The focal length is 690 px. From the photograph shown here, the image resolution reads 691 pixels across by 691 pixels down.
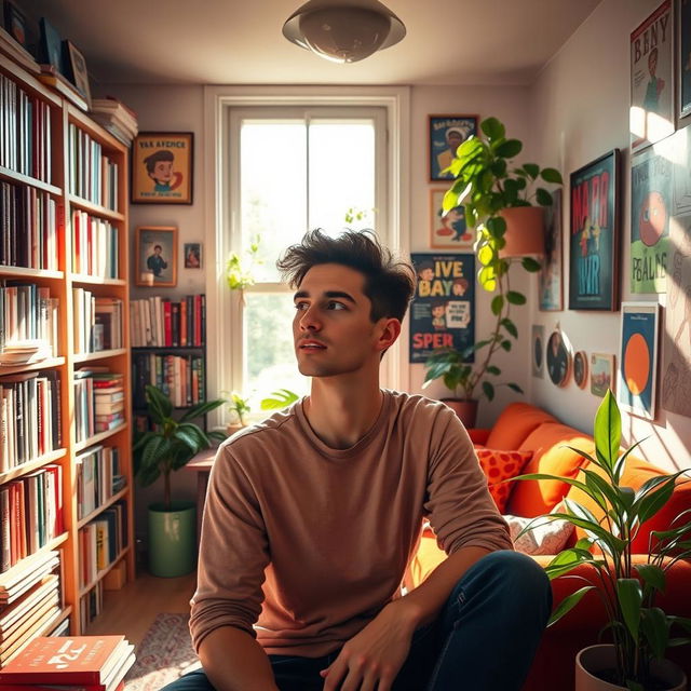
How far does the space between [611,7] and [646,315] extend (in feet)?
4.31

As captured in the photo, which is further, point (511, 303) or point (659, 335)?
point (511, 303)

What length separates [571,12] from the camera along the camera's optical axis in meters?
3.00

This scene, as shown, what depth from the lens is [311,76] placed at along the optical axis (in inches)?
150

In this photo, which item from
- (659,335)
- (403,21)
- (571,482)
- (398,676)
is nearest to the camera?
(398,676)

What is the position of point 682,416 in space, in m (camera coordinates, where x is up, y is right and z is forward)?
(-0.22, 1.05, 2.15)

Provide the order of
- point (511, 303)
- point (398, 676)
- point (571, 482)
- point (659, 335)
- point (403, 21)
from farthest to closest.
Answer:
point (511, 303), point (403, 21), point (659, 335), point (571, 482), point (398, 676)

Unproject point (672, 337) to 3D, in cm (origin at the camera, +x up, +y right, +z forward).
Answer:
(3, 103, 219)

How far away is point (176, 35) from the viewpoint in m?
3.22

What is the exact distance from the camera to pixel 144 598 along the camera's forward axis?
11.1 feet

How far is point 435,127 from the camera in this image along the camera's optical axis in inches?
157

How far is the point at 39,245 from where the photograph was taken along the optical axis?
256 cm

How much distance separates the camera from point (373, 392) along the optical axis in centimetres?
165

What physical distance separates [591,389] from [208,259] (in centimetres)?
220

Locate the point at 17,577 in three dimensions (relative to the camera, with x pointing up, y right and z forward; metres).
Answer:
(-0.76, -1.08, 2.28)

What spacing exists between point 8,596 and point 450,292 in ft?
8.95

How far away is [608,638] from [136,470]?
2.65 metres

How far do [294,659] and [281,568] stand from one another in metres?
0.19

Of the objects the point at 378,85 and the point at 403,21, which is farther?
the point at 378,85

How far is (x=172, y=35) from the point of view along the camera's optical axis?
10.6ft

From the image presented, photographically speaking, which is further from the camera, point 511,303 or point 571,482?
point 511,303

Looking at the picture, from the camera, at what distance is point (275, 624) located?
156 cm

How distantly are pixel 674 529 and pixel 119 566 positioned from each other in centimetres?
274
